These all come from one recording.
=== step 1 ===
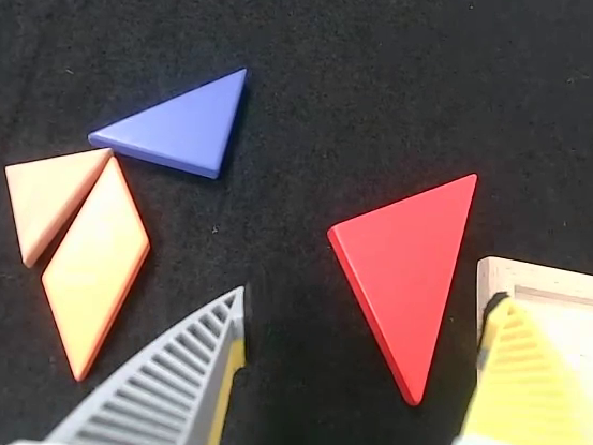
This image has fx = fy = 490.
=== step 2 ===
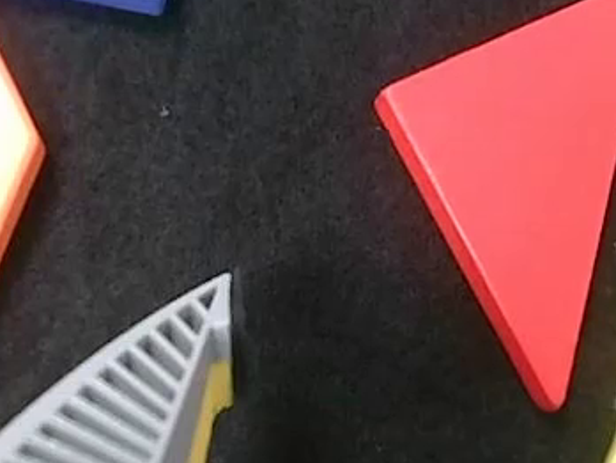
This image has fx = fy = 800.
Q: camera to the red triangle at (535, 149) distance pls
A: around 6.1 inches
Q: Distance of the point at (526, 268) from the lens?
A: around 5.9 inches
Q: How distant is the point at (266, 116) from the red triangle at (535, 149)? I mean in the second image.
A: around 2.1 inches
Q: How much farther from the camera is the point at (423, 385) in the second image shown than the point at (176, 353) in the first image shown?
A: 1.9 inches
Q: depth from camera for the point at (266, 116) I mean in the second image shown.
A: around 6.4 inches
